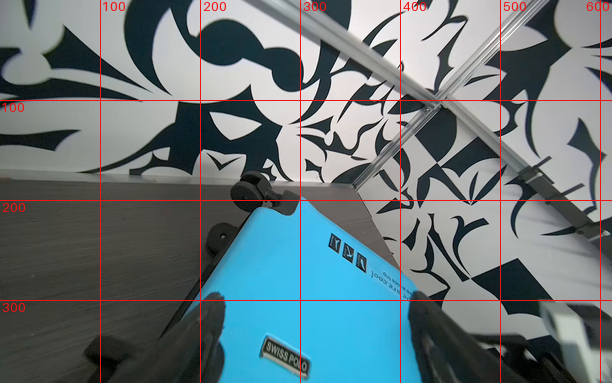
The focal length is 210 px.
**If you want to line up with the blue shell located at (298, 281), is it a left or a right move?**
left

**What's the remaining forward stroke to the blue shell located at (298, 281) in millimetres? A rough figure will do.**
134

